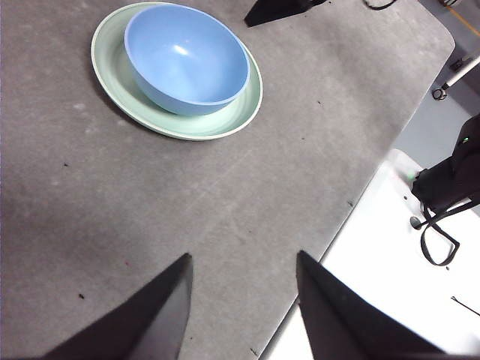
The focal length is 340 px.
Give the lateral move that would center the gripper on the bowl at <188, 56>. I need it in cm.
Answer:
Left: 7.1 centimetres.
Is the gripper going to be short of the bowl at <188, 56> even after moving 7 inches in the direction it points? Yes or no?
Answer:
Yes.
